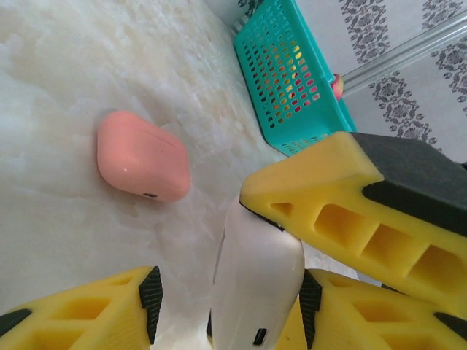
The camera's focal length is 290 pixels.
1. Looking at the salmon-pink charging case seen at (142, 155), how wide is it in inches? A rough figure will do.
around 2 in
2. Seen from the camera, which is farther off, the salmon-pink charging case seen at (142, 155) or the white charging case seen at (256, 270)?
the salmon-pink charging case
